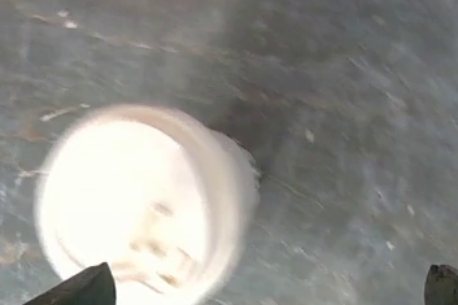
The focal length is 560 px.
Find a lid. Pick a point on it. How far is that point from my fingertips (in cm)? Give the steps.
Where the fingertips would meet: at (268, 276), depth ≈ 15.0 cm
Lid: at (143, 209), depth ≈ 22.6 cm
Ahead = object depth - fingertip depth = 22.6 - 15.0 = 7.6 cm
Right of the fingertips ≈ -5.1 cm
Down from the fingertips ≈ -1.8 cm
Distance = sqrt(ahead^2 + right^2 + down^2) = sqrt(7.6^2 + (-5.1)^2 + (-1.8)^2) = 9.3 cm
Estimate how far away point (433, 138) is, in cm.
31.7
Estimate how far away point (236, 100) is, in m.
0.333
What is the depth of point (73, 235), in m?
0.234
